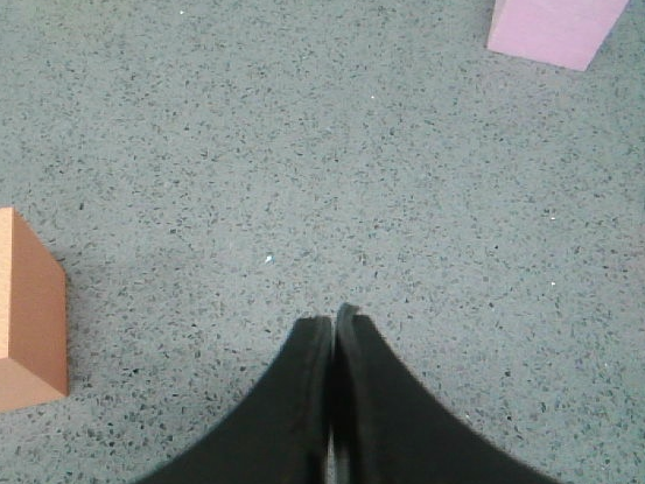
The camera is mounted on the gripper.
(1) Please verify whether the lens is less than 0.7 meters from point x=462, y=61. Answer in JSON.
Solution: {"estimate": true}
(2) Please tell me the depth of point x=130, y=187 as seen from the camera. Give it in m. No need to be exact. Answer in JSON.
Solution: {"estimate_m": 0.30}
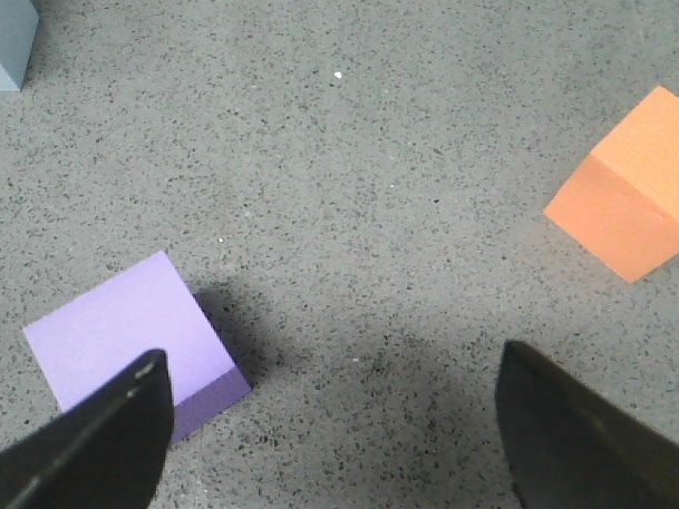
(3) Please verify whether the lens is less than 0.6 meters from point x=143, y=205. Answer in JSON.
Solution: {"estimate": true}
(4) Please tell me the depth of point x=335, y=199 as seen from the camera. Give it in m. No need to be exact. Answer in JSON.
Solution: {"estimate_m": 0.31}
